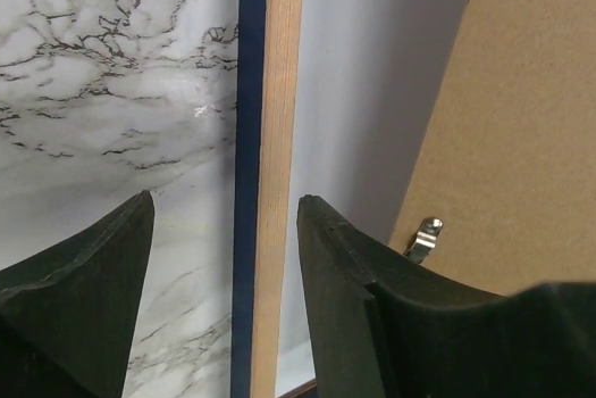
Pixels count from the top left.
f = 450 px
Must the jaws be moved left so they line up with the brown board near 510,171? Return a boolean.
false
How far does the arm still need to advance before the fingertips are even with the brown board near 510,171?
0.013 m
